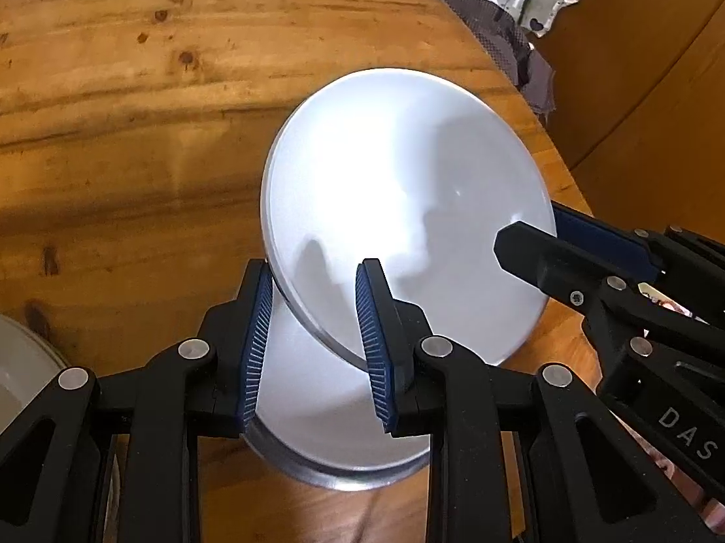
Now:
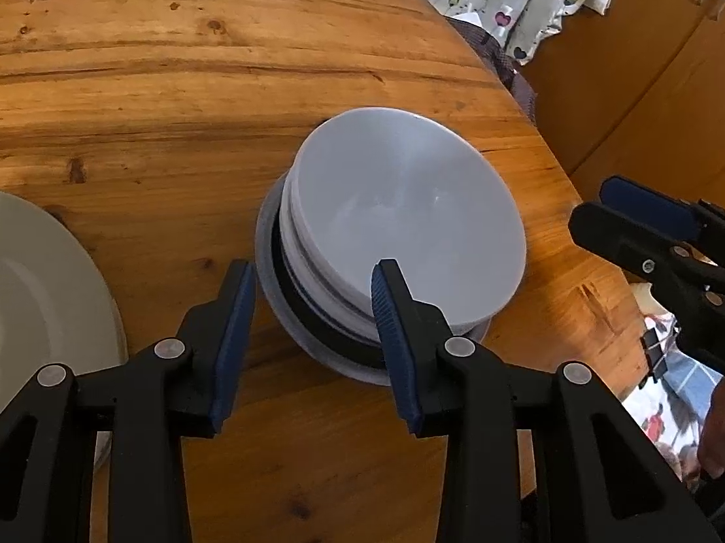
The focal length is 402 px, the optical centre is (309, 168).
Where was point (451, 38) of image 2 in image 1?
[458, 34]
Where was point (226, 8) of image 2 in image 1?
[200, 33]
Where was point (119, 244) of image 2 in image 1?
[99, 339]
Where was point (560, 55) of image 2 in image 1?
[579, 28]
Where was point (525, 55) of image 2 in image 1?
[542, 27]
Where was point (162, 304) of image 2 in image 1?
hidden
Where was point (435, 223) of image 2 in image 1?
hidden
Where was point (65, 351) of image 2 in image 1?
hidden
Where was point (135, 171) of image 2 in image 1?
[107, 257]
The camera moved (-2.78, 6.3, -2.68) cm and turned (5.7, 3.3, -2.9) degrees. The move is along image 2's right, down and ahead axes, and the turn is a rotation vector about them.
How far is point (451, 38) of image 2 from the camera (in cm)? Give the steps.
In image 1: (458, 34)
Lens distortion: too large to triangulate
Depth ~ 46.7 cm
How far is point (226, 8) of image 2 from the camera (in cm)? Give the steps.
In image 1: (200, 33)
Lens distortion: too large to triangulate
Depth ~ 35.5 cm
